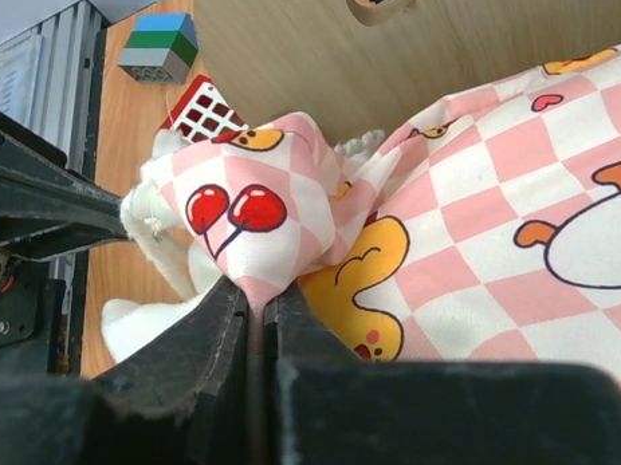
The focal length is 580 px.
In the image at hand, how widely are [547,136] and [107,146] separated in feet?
1.521

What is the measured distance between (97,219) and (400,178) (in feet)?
0.449

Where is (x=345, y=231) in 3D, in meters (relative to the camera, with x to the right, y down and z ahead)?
(0.009, 0.000, 0.160)

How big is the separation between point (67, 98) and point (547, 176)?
56.6 cm

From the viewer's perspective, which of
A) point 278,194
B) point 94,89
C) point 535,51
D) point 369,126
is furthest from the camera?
point 94,89

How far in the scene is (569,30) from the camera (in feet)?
0.750

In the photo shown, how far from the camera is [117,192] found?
0.516m

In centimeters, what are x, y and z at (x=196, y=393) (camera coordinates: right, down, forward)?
(-1.4, 1.9, 7.0)

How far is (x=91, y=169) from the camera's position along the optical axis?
1.861 feet

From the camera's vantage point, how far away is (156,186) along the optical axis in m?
0.148

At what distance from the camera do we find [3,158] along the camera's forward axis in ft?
0.763

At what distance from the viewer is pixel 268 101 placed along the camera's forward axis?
27.3cm

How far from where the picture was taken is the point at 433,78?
0.811 feet

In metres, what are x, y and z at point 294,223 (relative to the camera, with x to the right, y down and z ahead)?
(-0.004, -0.002, 0.129)

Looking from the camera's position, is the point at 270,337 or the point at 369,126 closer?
the point at 270,337

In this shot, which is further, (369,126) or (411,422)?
(369,126)

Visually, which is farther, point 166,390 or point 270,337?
point 270,337

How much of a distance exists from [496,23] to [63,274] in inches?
17.43

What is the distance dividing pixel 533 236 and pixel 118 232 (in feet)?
0.559

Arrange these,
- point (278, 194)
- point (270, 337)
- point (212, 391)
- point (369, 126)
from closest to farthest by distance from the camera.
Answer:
point (212, 391) → point (270, 337) → point (278, 194) → point (369, 126)

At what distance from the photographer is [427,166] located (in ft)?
0.563

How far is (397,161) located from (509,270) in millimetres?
48

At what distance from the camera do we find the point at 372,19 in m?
0.223
